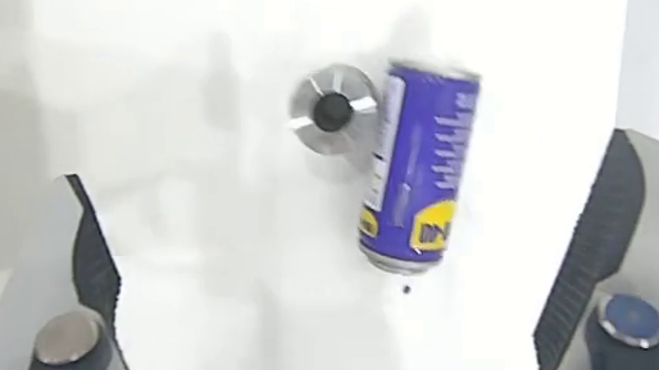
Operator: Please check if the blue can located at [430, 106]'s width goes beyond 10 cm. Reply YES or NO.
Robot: NO
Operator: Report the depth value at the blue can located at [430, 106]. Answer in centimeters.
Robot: ~27.5 cm
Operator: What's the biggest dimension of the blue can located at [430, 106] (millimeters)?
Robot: ~96 mm
